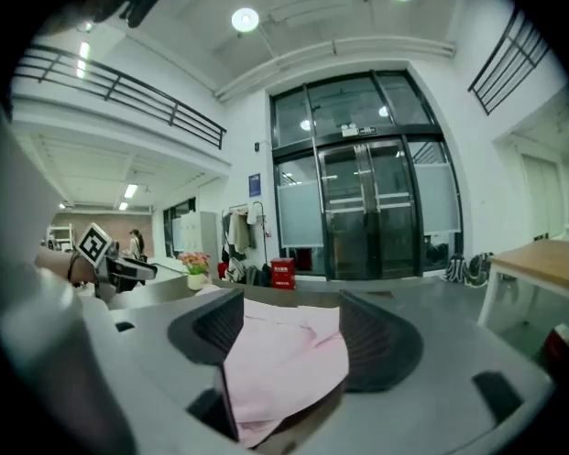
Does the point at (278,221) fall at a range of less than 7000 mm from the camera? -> yes
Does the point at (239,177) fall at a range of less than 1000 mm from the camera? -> no
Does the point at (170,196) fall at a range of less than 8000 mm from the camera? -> yes
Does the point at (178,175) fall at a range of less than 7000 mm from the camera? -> yes
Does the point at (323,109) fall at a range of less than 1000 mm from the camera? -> no
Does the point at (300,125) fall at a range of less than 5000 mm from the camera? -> yes
